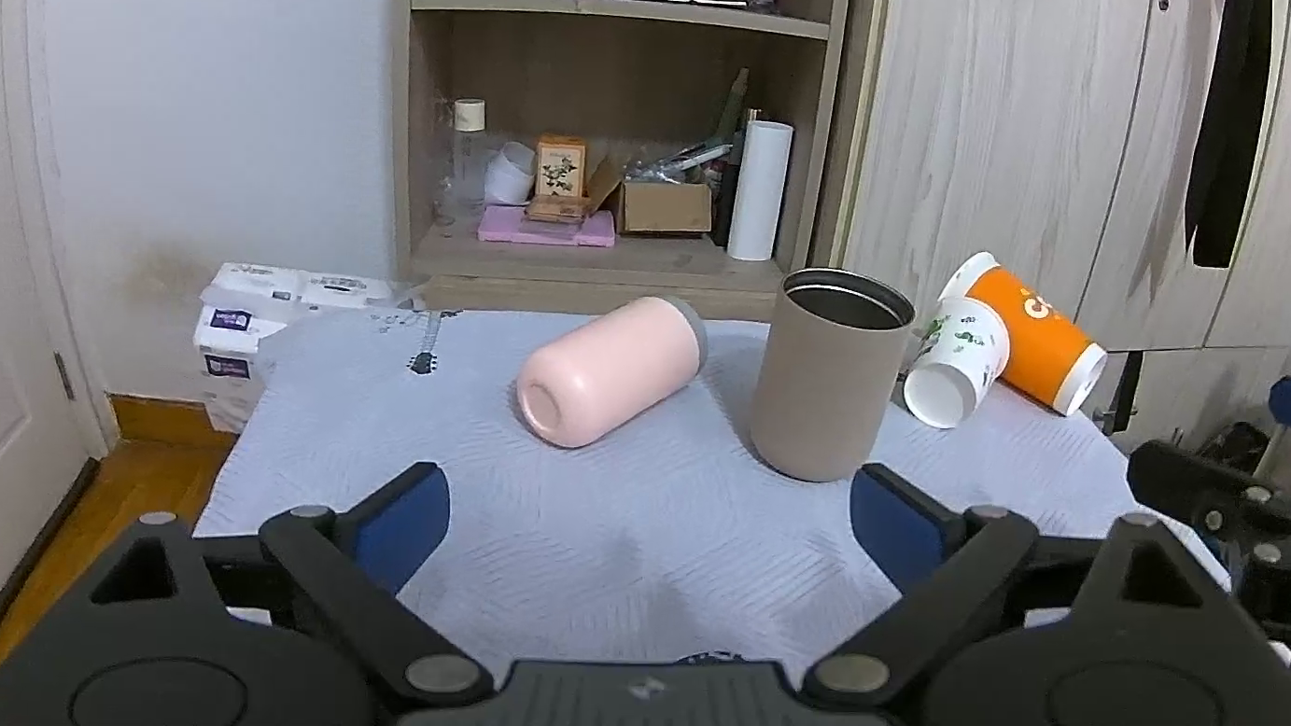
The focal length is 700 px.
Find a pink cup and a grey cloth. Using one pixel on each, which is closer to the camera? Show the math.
Pink cup: at (607, 371), depth ≈ 37.7 cm
Grey cloth: at (635, 574), depth ≈ 30.6 cm
Compare the depths: 30.6 < 37.7
Closer to the camera: grey cloth
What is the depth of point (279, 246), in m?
1.129
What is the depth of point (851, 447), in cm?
36.8
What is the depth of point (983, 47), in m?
0.663
